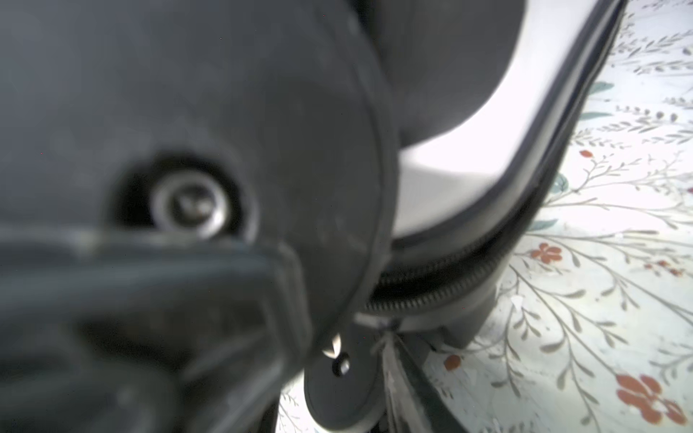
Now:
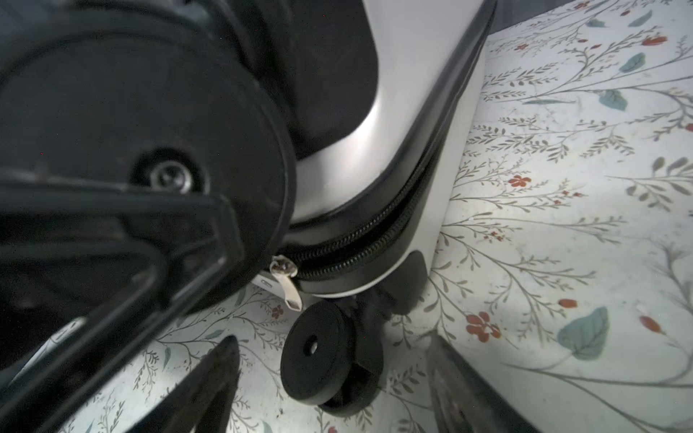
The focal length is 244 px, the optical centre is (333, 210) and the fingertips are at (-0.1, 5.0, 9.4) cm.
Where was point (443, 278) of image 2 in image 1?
[571, 310]
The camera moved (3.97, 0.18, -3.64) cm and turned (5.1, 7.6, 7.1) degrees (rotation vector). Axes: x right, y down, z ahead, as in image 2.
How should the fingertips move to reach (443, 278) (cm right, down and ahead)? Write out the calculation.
In image 1: (571, 310)
Lens distortion: small
With the camera's turn undone = (571, 310) rotated by (-5.1, -7.6, -7.1) degrees = (532, 297)
Parallax in x = 532 - 443 = 89 px
Pixels from centre = 532 - 333 = 199 px
Depth = (focal length * move right - pixels from centre * move ahead) / parallax = (244 * 3.97 - 199 * (-3.64)) / 89 = (968.68 - (-724.36)) / 89 = 1693.04 / 89 = 19.0 cm
Right of the camera ≈ 8.6 cm
Down from the camera ≈ 4.9 cm
From the fingertips = (right, down, depth) - fingertips = (8.6, 4.9, 19.0) - (-0.1, 5.0, 9.4) = (8.7, -0.1, 9.6) cm
Between the fingers? no
